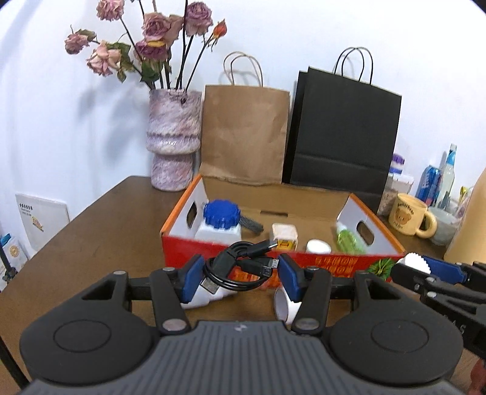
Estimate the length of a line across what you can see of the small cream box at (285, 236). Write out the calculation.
Physical size ≈ 4.3 cm
Endpoints: (270, 235), (297, 238)
Apparent size = sqrt((297 - 270)^2 + (238 - 235)^2) = 27 px
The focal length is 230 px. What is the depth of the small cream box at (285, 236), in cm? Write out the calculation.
Distance from the camera = focal length * physical size / apparent size = 230 * 4.3 / 27 = 36.6 cm
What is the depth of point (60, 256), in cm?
26.5
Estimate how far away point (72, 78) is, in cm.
50.7
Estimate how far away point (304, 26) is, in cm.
44.9
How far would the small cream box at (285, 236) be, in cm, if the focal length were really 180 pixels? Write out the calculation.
Distance from the camera = focal length * physical size / apparent size = 180 * 4.3 / 27 = 28.7 cm
